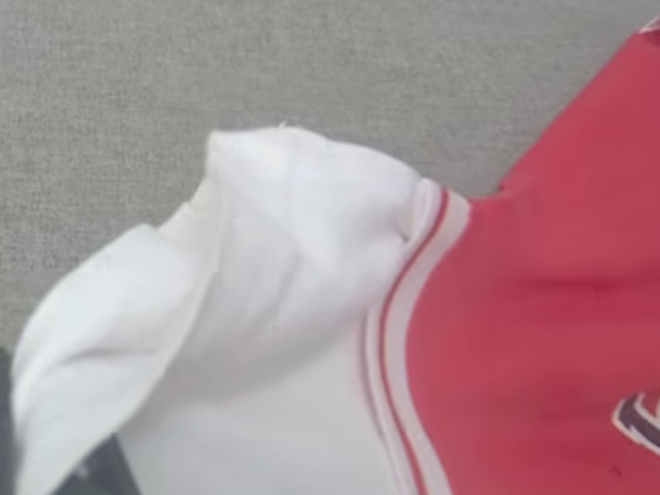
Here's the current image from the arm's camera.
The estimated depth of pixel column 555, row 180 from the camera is 29.9 cm.
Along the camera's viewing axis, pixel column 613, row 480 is 23.5 cm out.
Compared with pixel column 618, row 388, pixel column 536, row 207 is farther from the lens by 3.7 cm.
